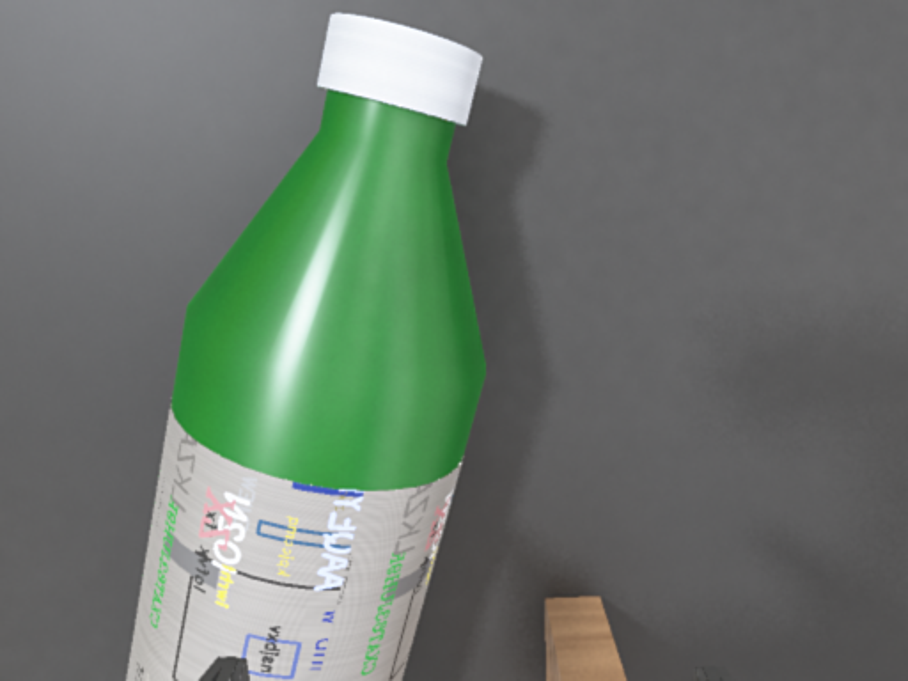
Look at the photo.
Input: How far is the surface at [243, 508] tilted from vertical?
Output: 77 deg
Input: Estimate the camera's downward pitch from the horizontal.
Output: 75 deg
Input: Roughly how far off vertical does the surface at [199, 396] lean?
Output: 48 deg
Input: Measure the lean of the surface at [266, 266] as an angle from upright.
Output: 48 deg
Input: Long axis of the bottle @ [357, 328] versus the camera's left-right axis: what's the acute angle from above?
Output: 76 deg
